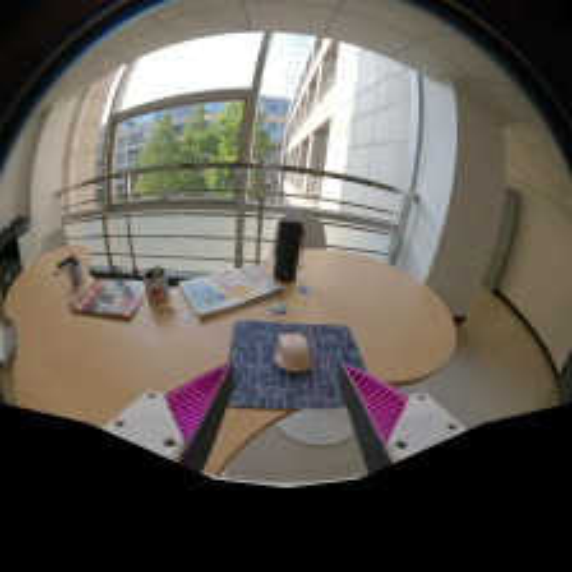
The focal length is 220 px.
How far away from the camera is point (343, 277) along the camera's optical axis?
85.9 cm

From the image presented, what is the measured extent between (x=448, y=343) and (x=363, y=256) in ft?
2.159

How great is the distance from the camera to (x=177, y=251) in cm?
191.8

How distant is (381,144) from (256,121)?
168.2 centimetres

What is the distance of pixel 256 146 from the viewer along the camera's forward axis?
1.654 m

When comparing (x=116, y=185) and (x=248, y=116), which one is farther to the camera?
(x=116, y=185)

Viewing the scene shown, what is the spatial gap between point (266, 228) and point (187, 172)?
86.6 centimetres

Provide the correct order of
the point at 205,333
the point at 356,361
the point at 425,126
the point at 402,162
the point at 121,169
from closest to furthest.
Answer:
the point at 356,361 → the point at 205,333 → the point at 425,126 → the point at 121,169 → the point at 402,162

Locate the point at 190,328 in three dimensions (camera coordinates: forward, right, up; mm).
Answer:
(513, -239, -107)

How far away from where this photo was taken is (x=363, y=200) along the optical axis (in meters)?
1.974

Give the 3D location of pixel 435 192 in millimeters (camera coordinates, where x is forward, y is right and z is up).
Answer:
(1441, 1251, 776)

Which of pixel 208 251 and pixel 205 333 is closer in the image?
pixel 205 333

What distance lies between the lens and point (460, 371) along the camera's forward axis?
138.0 cm

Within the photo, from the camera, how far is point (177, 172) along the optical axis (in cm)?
157.3

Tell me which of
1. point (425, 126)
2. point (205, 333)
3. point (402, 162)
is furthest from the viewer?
point (402, 162)

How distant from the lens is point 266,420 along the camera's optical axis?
33.6cm

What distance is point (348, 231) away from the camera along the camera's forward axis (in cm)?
212.0

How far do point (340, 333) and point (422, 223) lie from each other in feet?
5.484

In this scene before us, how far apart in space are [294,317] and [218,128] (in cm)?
172.2

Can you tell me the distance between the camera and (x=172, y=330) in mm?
493

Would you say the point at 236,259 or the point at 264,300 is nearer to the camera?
the point at 264,300

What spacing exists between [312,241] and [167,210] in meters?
1.335

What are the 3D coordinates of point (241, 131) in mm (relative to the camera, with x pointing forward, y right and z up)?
(1458, -362, 1236)
